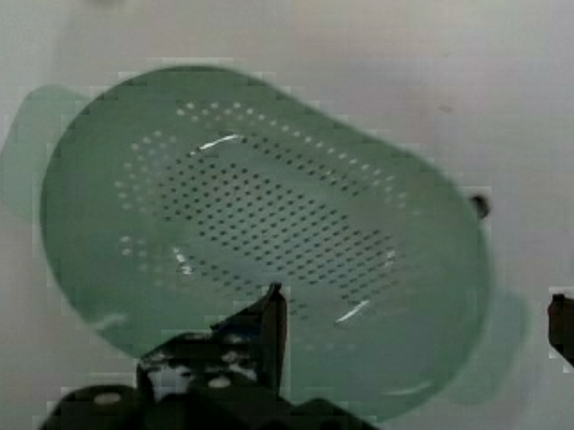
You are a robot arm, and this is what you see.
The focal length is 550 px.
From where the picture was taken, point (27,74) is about 29.5 cm away.
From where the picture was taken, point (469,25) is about 32.1 cm away.
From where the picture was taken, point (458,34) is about 32.2 cm away.
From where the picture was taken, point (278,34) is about 30.2 cm away.
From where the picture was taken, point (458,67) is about 32.4 cm away.
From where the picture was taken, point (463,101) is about 32.6 cm away.
